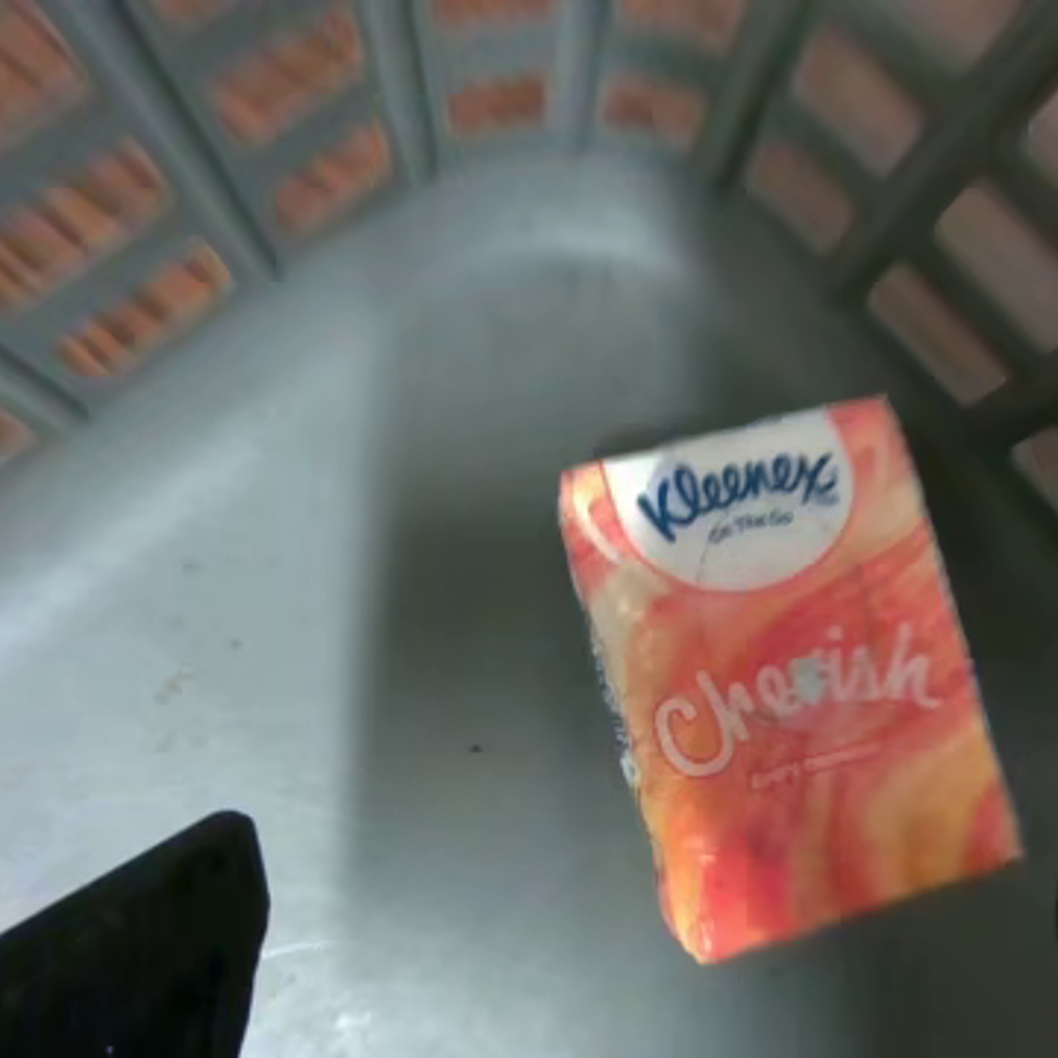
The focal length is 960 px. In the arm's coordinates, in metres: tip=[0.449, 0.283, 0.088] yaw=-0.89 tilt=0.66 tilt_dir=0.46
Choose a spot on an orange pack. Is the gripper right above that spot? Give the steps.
Orange pack: at (753, 556)
Going straight down, the gripper lands at: (589, 808)
Gap right in the image ≈ 0.020 m
Gap up in the image ≈ 0.038 m
Image right, in the arm's axes = (cos(yaw), sin(yaw)) = (cos(-0.89), sin(-0.89)) = (0.629, -0.777)
Image up, in the arm's axes = (-sin(yaw), cos(yaw)) = (0.777, 0.629)
Move = gap right × image right + gap up × image up = 0.020 × (0.629, -0.777) + 0.038 × (0.777, 0.629) = (0.042, 0.008) m
Goal = tip + move = (0.449, 0.283) + (0.042, 0.008) = (0.491, 0.291) m
Distance to move = √(0.042² + 0.008²) = 0.043 m
Lined up (within 0.02 m)? 0.043 ≥ 0.02, so no
